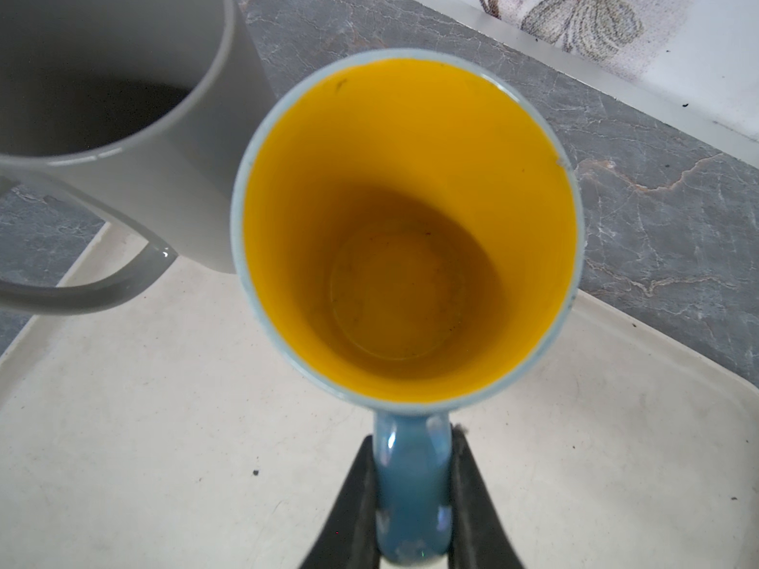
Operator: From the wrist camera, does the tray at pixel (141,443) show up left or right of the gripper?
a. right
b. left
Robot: b
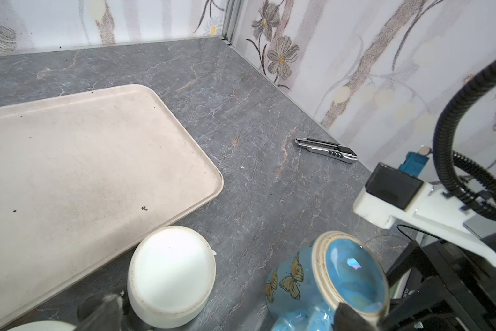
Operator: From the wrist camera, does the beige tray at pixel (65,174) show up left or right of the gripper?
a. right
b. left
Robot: b
